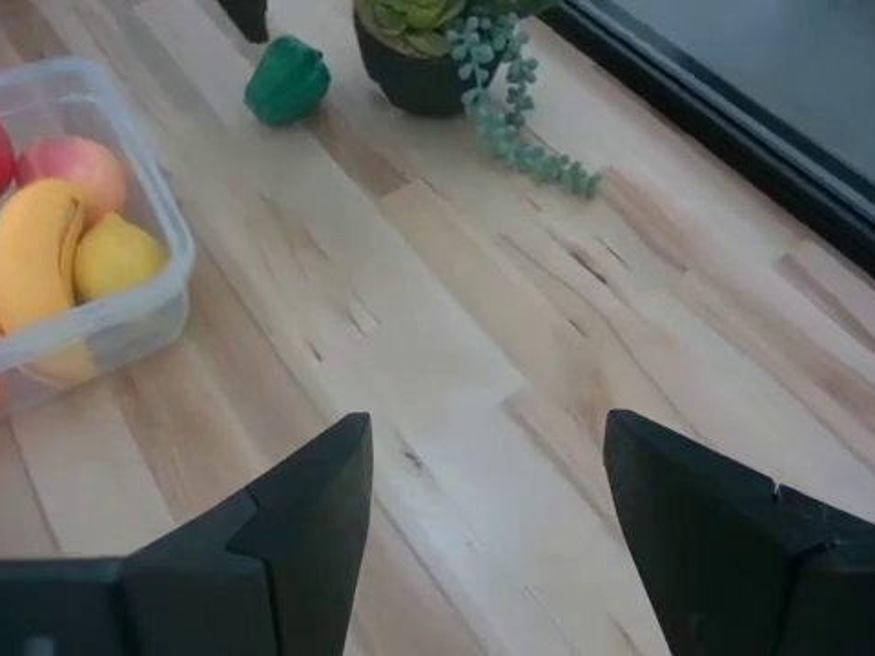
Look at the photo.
Question: How far must the end effector move forward until its tips are level with the banana? In meters, please. Just the number.
Answer: 0.156

Question: How far should the hand move laterally to line up with the lemon? In meters, please. Just the number. Count right as positive.
Answer: -0.159

Question: Does the direction the gripper faces take it within 0.046m of the trailing green sprig at column 487, row 39?
Answer: no

Question: The gripper must shift which way to line up with the banana, left or right?
Answer: left

Question: would 0.47m of forward travel leave the gripper short of the trailing green sprig at column 487, row 39
Answer: no

